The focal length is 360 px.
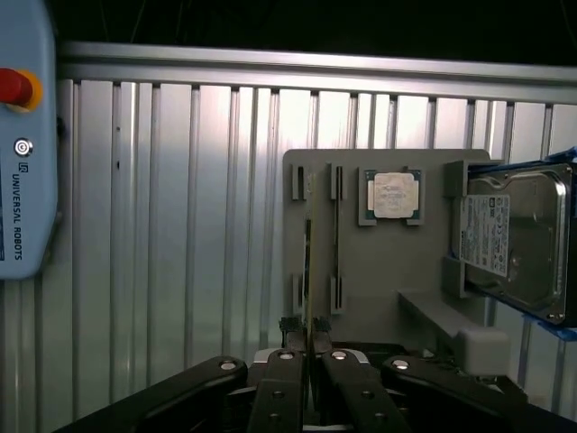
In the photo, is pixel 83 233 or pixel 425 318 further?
pixel 83 233

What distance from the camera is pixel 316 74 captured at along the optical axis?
1.159 ft

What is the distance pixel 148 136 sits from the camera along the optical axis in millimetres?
357

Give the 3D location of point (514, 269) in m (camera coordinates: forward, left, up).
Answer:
(0.253, -0.163, -0.035)

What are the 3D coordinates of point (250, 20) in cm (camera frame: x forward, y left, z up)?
(112.2, 11.9, 63.9)

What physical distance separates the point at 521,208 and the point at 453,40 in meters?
1.122

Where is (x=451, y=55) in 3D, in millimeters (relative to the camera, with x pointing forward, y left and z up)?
(1133, -528, 533)

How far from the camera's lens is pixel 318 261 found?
0.356 m

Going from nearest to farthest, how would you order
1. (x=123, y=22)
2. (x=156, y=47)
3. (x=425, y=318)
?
(x=425, y=318) → (x=156, y=47) → (x=123, y=22)

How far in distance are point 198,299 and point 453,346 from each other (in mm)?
240

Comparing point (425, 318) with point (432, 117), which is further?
point (432, 117)

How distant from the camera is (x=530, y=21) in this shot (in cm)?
115.2

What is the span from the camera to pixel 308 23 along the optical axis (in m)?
1.116

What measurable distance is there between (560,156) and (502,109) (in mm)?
164

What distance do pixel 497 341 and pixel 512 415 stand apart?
0.174 metres

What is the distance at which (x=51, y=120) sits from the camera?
1.053ft

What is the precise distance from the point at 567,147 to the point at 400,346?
267mm

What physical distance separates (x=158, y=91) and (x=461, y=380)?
0.363 metres

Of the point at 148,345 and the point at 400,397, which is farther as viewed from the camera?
the point at 148,345

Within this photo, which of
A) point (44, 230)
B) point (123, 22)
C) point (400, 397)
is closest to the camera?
point (400, 397)

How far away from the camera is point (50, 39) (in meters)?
0.315

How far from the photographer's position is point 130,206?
1.184ft

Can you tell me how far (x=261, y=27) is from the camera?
1.120m
